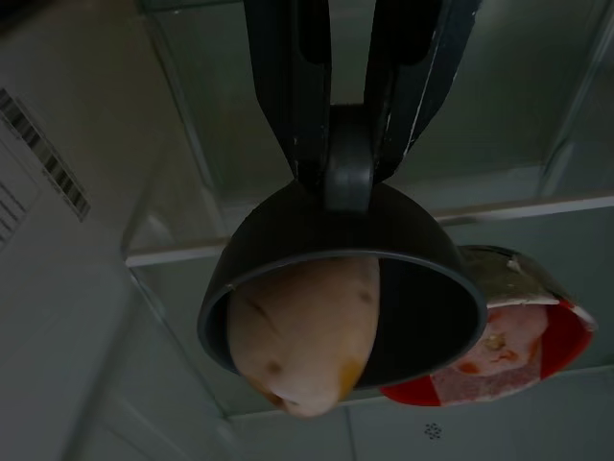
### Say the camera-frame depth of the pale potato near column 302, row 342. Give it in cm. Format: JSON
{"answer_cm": 10.1}

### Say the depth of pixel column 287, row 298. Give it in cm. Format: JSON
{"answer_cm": 10.3}

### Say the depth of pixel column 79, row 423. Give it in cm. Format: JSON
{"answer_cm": 18.3}

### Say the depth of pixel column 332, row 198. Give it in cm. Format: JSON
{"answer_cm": 8.2}

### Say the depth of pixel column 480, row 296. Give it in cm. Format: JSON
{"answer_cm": 10.3}

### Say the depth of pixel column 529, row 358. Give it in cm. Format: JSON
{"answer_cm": 24.7}

